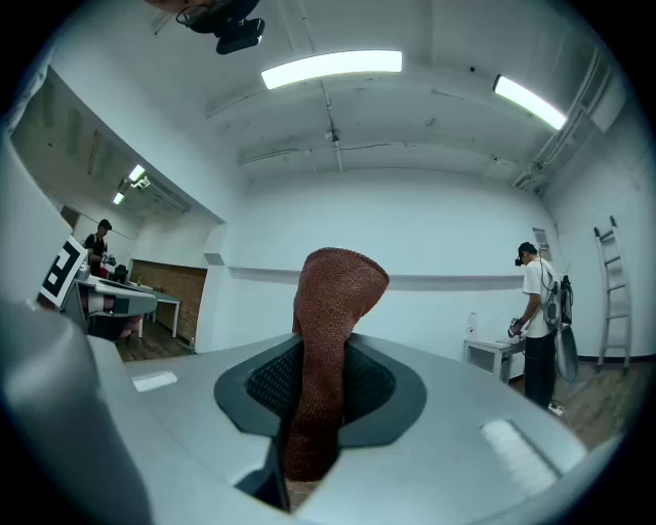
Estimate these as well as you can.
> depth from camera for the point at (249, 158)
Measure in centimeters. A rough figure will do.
204 centimeters, roughly.
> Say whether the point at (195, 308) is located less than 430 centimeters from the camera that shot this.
Yep
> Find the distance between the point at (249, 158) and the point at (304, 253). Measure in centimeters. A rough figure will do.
That's roughly 182 centimeters.
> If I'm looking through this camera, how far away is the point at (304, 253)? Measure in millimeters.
Around 1793 millimeters.
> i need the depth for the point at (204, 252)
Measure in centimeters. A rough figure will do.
194 centimeters.
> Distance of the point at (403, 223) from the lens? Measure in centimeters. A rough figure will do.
Its depth is about 168 centimeters.
